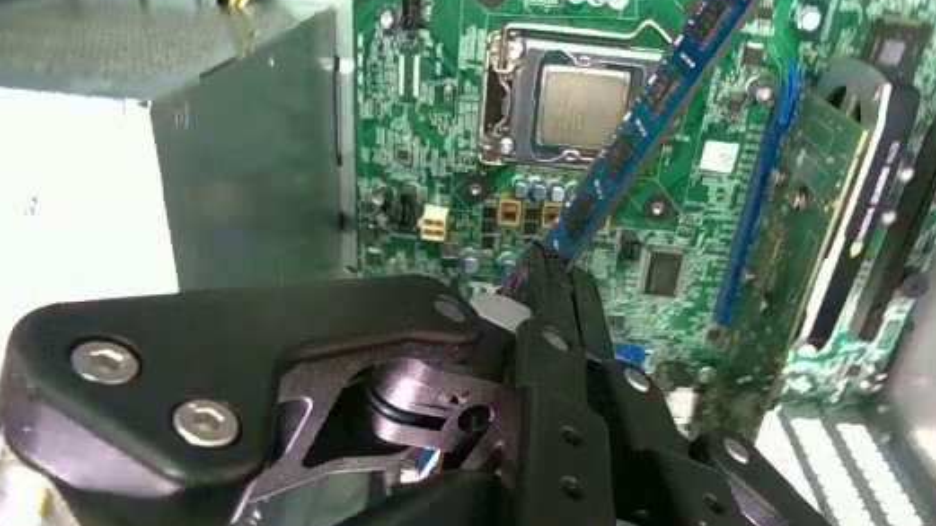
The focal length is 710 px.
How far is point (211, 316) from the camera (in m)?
0.09
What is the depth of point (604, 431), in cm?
10.2
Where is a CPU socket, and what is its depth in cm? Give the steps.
Location: (559, 92)
Edge pixels: (565, 166), (574, 33)
Size in pixels = √((574 − 565)² + (166 − 33)²) = 133 px
Actual size ≈ 4.8 cm
Distance from the camera = focal length × actual size ÷ size in pixels = 710 × 4.8 ÷ 133 = 25.6 cm
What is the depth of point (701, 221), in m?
0.29
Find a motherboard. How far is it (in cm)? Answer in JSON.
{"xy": [762, 259], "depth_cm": 27.0}
